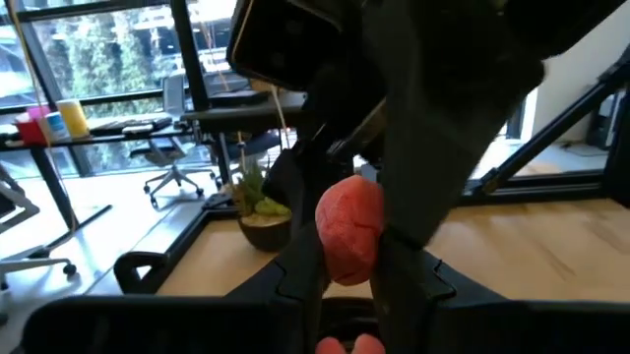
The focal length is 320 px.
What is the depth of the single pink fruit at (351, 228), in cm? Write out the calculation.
Actual size ~ 1.9 cm
Endpoints: (317, 230), (384, 228)
Size in pixels = sqrt((384 - 317)**2 + (230 - 228)**2) = 67 px
Depth = focal length * actual size / size in pixels = 320 * 1.9 / 67 = 9.1 cm
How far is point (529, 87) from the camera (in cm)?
10.6
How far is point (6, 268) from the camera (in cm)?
176.6
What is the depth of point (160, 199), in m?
2.818
